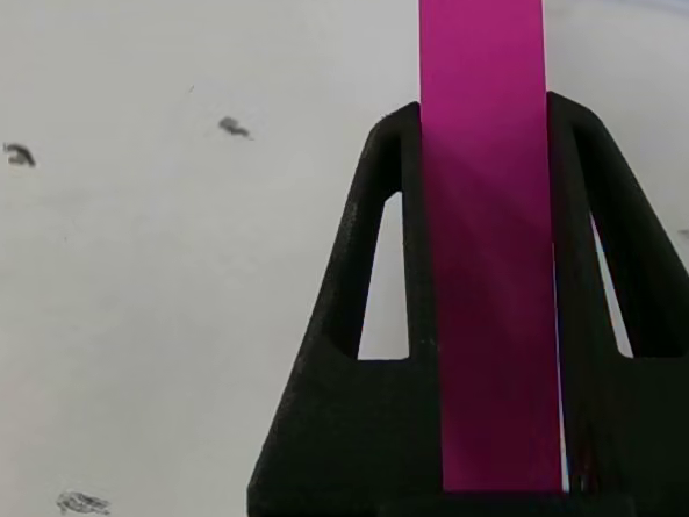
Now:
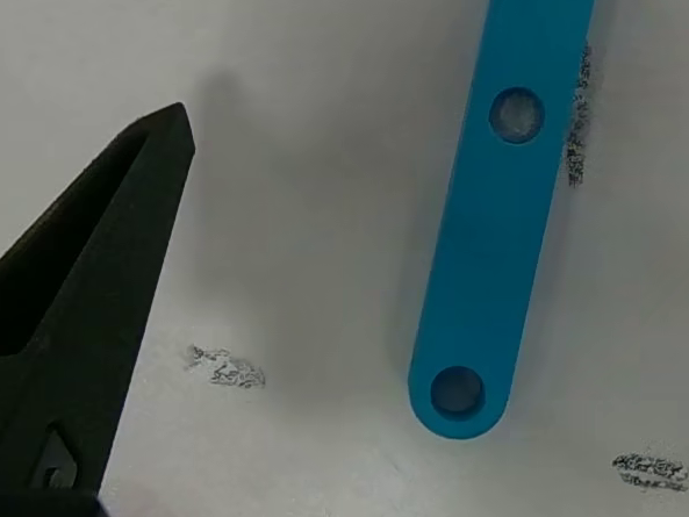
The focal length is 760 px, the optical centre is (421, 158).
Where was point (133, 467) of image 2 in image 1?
out of view
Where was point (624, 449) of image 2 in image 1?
out of view
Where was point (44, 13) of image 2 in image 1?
[247, 369]
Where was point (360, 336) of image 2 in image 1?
out of view
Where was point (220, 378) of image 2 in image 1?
out of view
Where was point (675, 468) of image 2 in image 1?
out of view
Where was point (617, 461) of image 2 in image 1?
out of view
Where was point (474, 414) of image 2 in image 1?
out of view
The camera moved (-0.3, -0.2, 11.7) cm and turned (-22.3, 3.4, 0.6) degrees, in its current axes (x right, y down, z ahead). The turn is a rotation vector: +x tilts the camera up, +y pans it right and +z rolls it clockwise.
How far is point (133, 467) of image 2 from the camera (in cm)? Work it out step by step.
In image 1: out of view, so can't triangulate
Depth by eye ≈ 14.3 cm
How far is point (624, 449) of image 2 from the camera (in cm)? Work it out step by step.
In image 1: out of view, so can't triangulate
Depth by eye ≈ 14.0 cm
